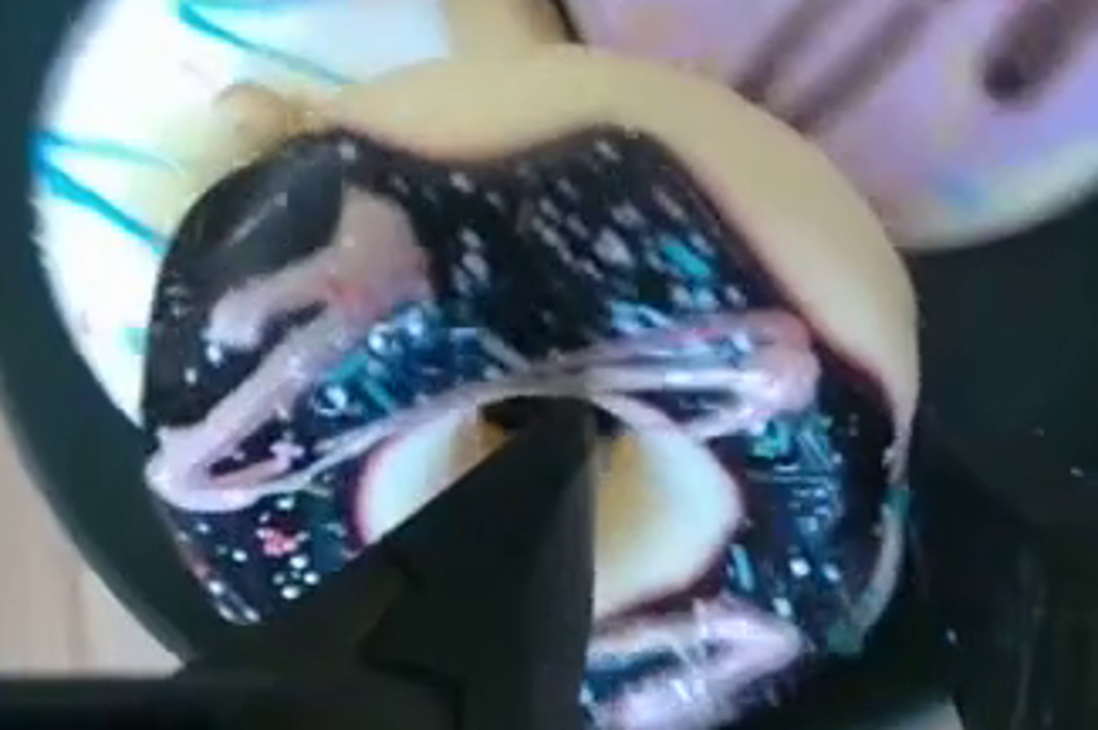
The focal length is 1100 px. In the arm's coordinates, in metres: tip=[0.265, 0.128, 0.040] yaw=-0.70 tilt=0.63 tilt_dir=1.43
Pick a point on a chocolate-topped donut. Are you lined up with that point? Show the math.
Chocolate-topped donut: pixel (518, 238)
Where the gripper would land, going straight down: (772, 477)
Error right in the image ≈ -0.017 m
Error up in the image ≈ 0.021 m
Image right, in the arm's axes = (cos(yaw), sin(yaw)) = (cos(-0.70), sin(-0.70)) = (0.765, -0.644)
Image up, in the arm's axes = (-sin(yaw), cos(yaw)) = (0.644, 0.765)
Move = error right · image right + error up · image up = -0.017 · (0.765, -0.644) + 0.021 · (0.644, 0.765) = (0.001, 0.027) m
New position = tip + move = (0.265, 0.128) + (0.001, 0.027) = (0.266, 0.155) m
Distance to move = √(0.001² + 0.027²) = 0.027 m
Lined up (within 0.02 m)? 0.027 ≥ 0.02, so no
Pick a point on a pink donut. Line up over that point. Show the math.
Pink donut: pixel (991, 45)
Where the gripper would land, going straight down: (772, 477)
Error right in the image ≈ 0.022 m
Error up in the image ≈ 0.045 m
Image right, in the arm's axes = (cos(yaw), sin(yaw)) = (cos(-0.70), sin(-0.70)) = (0.765, -0.644)
Image up, in the arm's axes = (-sin(yaw), cos(yaw)) = (0.644, 0.765)
Move = error right · image right + error up · image up = 0.022 · (0.765, -0.644) + 0.045 · (0.644, 0.765) = (0.046, 0.020) m
New position = tip + move = (0.265, 0.128) + (0.046, 0.020) = (0.311, 0.148) m
Distance to move = √(0.046² + 0.020²) = 0.050 m
Lined up before the move (within 0.02 m)? 0.050 ≥ 0.02, so no
